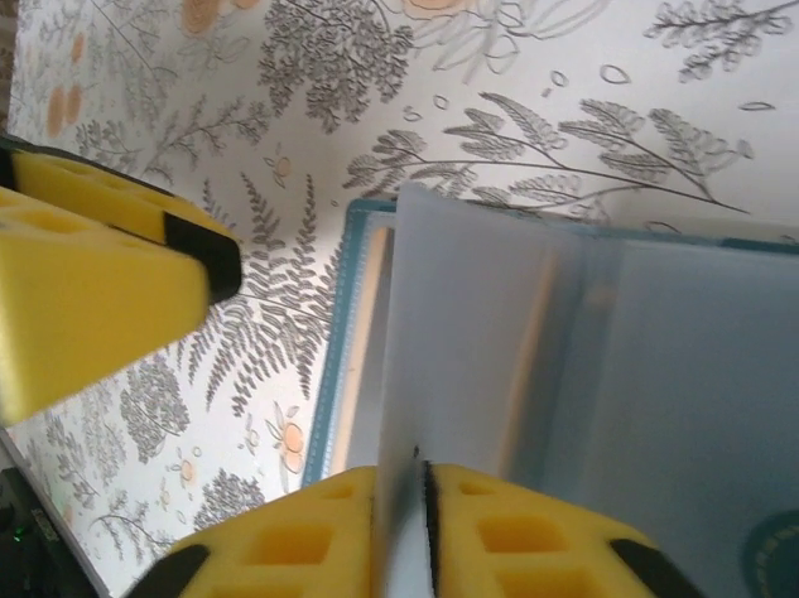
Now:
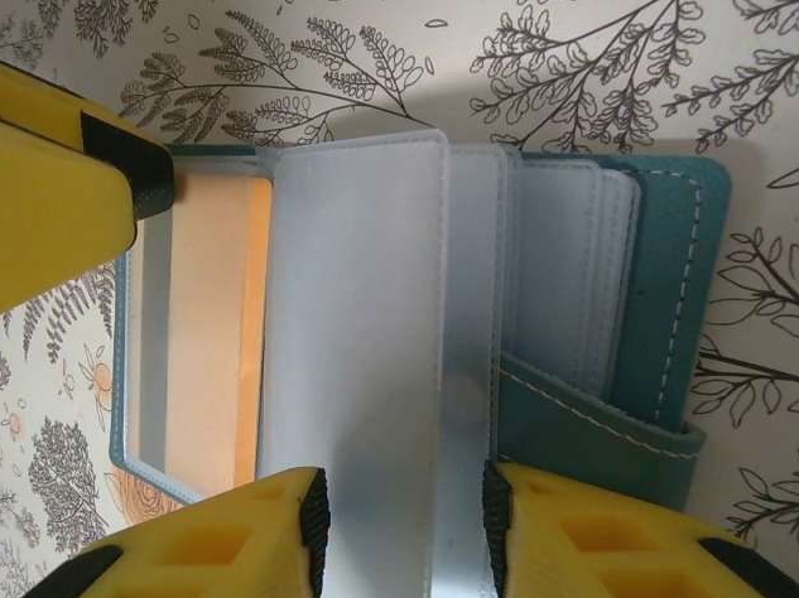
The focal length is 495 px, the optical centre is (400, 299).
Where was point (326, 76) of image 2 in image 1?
[603, 157]
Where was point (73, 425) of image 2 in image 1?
[251, 482]
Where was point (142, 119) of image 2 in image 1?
[369, 190]
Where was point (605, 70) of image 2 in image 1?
out of view
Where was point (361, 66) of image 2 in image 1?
[651, 148]
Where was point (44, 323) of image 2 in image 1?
[233, 377]
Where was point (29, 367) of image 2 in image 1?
[210, 417]
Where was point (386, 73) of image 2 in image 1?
[684, 156]
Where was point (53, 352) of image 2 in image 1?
[239, 406]
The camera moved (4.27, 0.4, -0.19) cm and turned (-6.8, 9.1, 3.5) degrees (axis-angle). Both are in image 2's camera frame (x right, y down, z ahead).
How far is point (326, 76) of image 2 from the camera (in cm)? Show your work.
Same point in image 1: (603, 157)
Lens distortion: small
Corrected for the turn = (603, 157) rotated by (6.8, -9.1, -3.5) degrees = (512, 90)
Shift in x = 512 − 326 = 186 px
Pixels from centre = 512 − 400 = 112 px
Depth = (focal length × move right − pixels from centre × move ahead) ÷ shift = (495 × 4.27 − 112 × (-0.19)) ÷ 186 = (2113.65 − (-21.28)) ÷ 186 = 2134.93 ÷ 186 = 11.5 cm
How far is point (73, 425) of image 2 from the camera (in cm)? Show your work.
Same point in image 1: (251, 482)
Lens distortion: small
Corrected for the turn = (251, 482) rotated by (6.8, -9.1, -3.5) degrees = (178, 438)
Shift in x = 178 − 73 = 105 px
Pixels from centre = 178 − 400 = -222 px
Depth = (focal length × move right − pixels from centre × move ahead) ÷ shift = (495 × 4.27 − (-222) × (-0.19)) ÷ 105 = (2113.65 − 42.18) ÷ 105 = 2071.47 ÷ 105 = 19.7 cm
